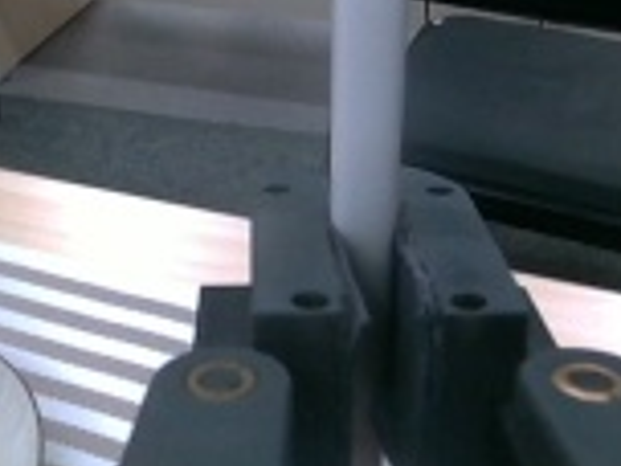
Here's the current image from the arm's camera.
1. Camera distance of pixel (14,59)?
The camera is 207.1 cm from pixel (14,59).
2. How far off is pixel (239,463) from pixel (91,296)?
roughly 44.4 cm
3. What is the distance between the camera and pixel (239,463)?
It's roughly 6.2 cm from the lens.
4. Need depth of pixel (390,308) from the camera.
9.2 cm from the camera.
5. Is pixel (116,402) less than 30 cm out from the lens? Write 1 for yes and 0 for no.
0
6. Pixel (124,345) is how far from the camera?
It's roughly 46.2 cm from the lens.
